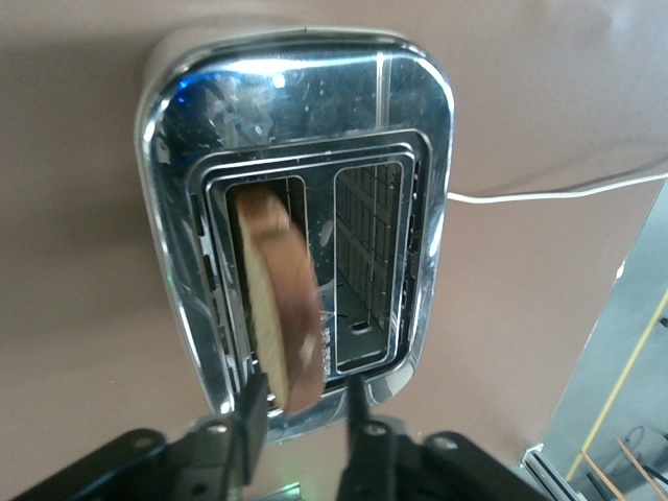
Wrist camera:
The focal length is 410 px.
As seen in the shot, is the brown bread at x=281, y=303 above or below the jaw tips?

above

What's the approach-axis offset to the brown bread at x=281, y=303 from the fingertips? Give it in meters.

0.013 m

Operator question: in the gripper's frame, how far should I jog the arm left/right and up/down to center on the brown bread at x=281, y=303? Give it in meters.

left: 0.013 m, then up: 0.037 m

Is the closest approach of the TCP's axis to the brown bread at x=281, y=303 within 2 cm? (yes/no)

no

